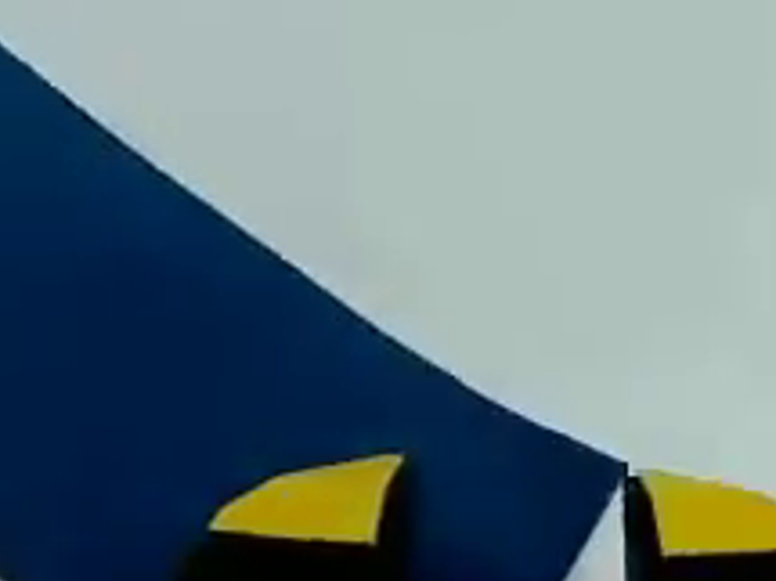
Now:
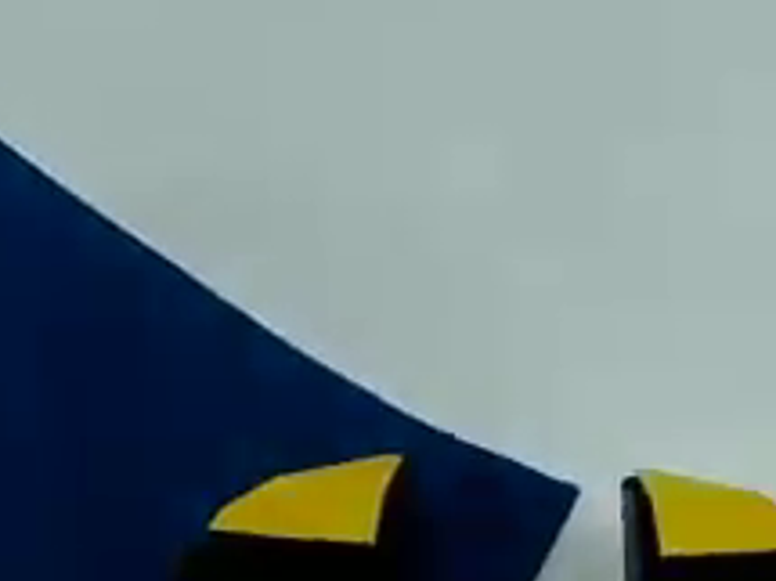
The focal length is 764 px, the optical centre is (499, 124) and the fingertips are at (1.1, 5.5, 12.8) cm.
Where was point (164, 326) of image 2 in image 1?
[259, 306]
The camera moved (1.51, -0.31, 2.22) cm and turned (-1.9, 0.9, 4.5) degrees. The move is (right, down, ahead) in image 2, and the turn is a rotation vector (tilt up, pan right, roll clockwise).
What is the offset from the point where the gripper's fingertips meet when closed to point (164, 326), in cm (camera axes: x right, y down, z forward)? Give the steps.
In image 1: (259, 306)
Lens distortion: too large to triangulate
Estimated depth ≈ 14.6 cm
Right of the camera ≈ -7.1 cm
Down from the camera ≈ 4.3 cm
Offset = (right, down, depth) - fingertips = (-7.1, 4.3, 14.6) - (1.1, 5.5, 12.8) = (-8.2, -1.2, 1.8) cm
Between the fingers? no
